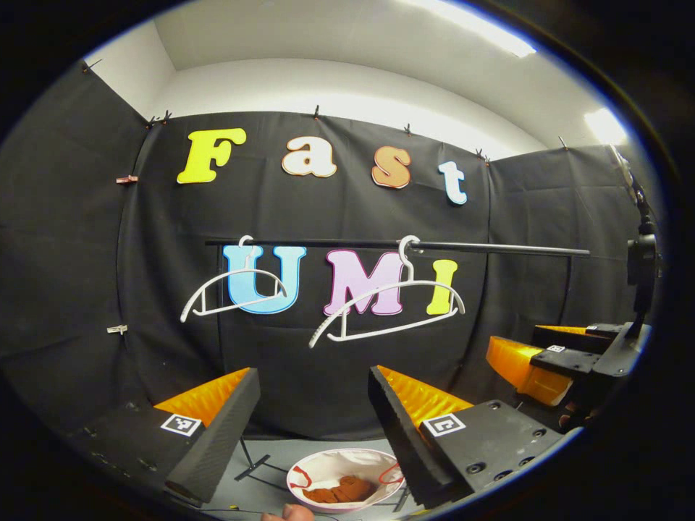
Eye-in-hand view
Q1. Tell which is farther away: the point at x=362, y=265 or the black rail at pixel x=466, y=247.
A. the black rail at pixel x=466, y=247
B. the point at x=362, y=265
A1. B.

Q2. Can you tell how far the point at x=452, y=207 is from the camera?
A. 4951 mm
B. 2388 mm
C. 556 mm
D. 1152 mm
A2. D.

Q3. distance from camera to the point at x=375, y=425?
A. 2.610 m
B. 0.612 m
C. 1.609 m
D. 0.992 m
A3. D.

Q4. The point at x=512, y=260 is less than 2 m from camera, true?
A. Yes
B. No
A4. A.

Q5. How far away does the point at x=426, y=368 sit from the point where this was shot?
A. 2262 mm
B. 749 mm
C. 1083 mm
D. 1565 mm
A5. C.

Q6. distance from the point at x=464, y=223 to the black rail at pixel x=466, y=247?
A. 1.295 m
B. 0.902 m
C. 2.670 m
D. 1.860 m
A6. B.

